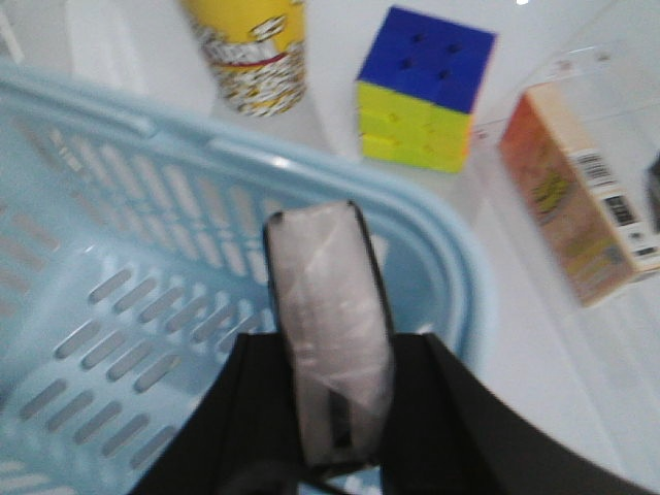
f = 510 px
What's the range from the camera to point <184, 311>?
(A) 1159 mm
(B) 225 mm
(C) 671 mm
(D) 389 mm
D

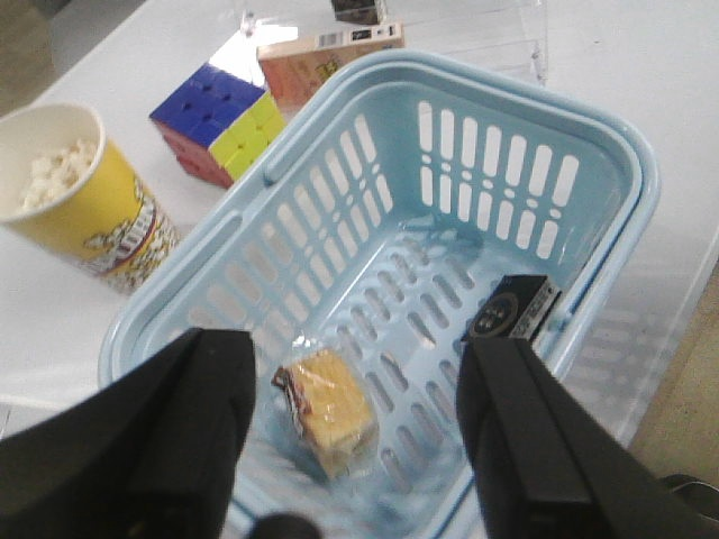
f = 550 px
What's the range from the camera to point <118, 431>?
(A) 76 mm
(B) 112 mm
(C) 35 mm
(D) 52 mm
A

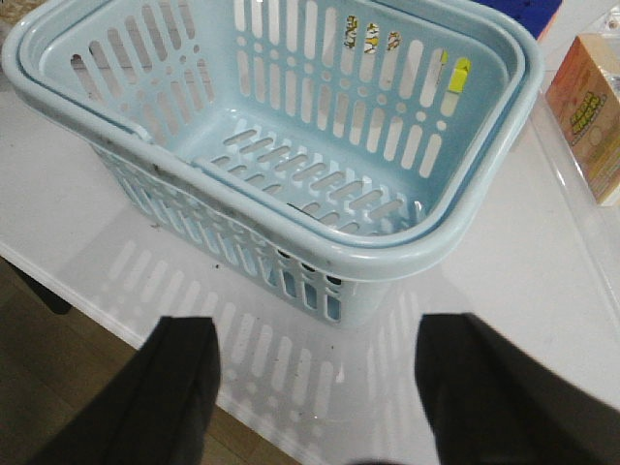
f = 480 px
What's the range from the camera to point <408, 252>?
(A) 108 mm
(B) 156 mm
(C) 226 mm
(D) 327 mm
C

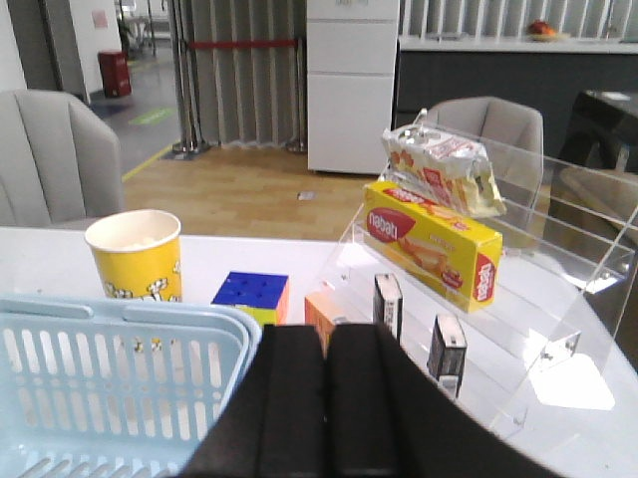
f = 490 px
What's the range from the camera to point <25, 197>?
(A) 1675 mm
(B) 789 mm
A

